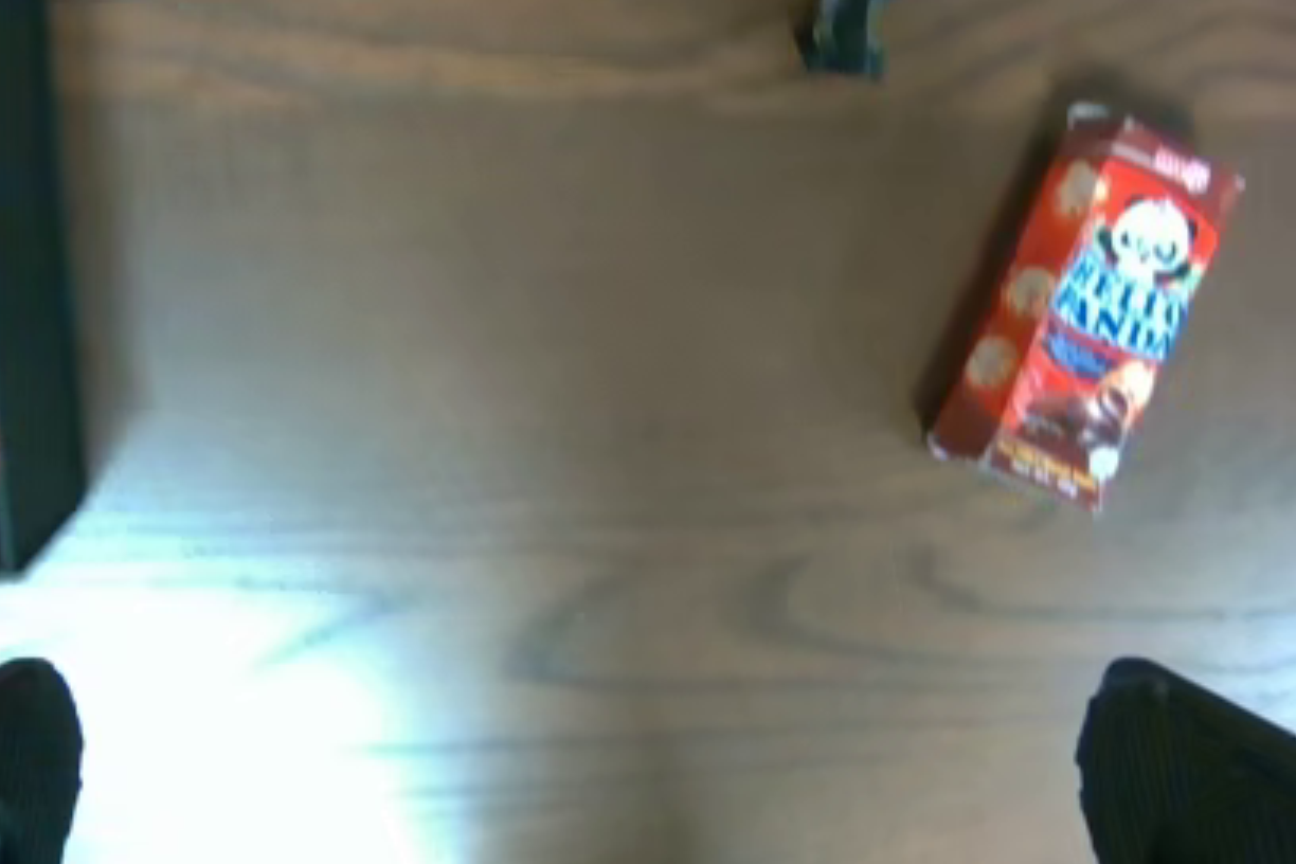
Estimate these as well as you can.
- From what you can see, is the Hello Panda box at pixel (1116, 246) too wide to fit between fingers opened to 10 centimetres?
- no
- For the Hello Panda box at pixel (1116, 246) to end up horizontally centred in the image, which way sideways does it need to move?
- left
